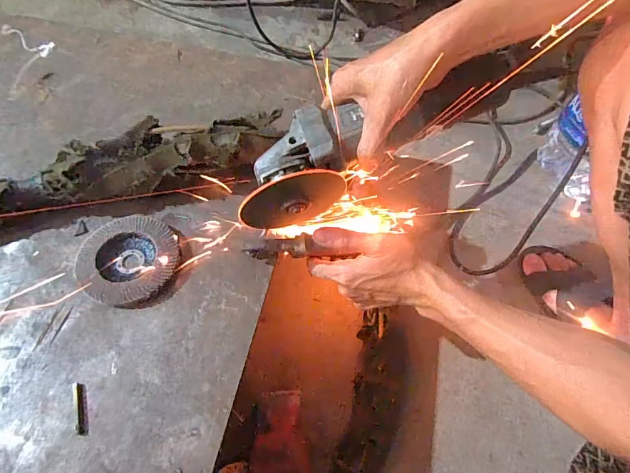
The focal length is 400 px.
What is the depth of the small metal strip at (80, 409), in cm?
34.7
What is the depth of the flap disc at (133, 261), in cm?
41.2
